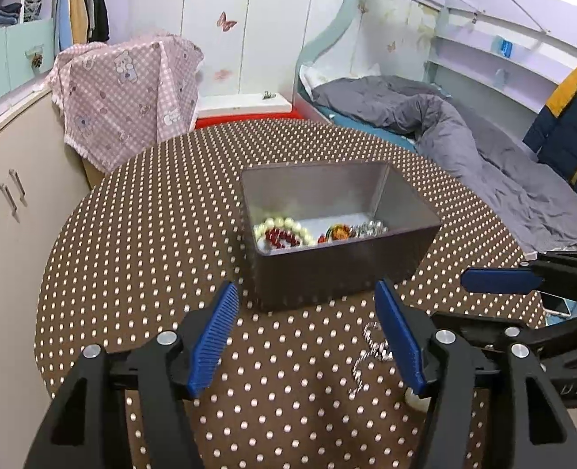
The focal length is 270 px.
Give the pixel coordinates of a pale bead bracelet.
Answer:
(285, 227)

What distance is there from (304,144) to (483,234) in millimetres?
290

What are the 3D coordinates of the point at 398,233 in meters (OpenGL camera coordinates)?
(0.073, 0.000, -0.171)

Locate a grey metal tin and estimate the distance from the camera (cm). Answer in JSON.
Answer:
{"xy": [340, 252], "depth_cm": 16.7}

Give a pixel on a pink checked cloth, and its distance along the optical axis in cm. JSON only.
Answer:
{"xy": [128, 93], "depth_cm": 77.7}

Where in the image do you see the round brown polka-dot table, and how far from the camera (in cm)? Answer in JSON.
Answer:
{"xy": [137, 234], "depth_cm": 23.9}

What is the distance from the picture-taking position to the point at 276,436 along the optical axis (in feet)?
0.437

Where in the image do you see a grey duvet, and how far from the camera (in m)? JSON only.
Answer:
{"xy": [459, 137], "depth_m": 0.818}

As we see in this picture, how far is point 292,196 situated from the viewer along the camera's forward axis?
24.6 cm

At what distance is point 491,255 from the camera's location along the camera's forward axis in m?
0.257

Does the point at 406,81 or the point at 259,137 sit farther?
the point at 406,81

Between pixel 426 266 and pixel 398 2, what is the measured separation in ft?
6.880

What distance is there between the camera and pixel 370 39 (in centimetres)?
150.8

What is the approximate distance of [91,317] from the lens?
170 millimetres

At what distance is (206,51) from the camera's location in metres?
1.324

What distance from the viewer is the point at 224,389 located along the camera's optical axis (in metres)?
0.153

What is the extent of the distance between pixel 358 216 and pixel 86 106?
3.505ft

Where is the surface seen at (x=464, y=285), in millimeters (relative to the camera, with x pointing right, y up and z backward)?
(125, -39, -164)

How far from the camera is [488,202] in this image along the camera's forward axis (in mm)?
648

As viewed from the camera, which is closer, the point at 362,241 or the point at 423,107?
the point at 362,241

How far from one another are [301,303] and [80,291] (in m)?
0.192

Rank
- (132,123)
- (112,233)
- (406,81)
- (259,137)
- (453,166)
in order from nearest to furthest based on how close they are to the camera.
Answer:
1. (112,233)
2. (259,137)
3. (453,166)
4. (132,123)
5. (406,81)
